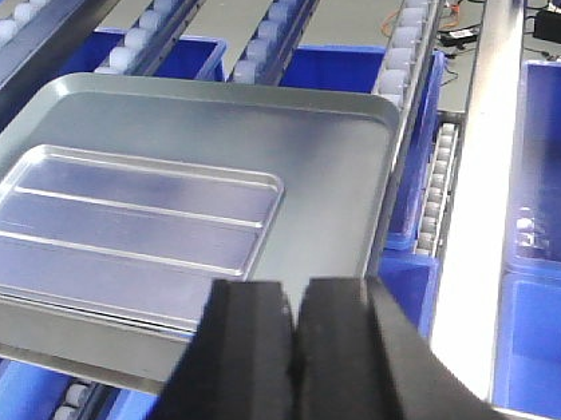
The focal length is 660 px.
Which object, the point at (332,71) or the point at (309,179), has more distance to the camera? point at (332,71)
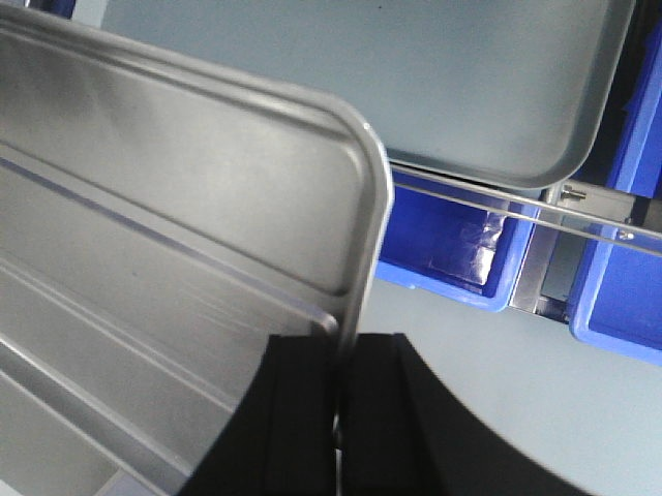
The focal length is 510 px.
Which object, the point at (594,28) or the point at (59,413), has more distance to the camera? point at (594,28)
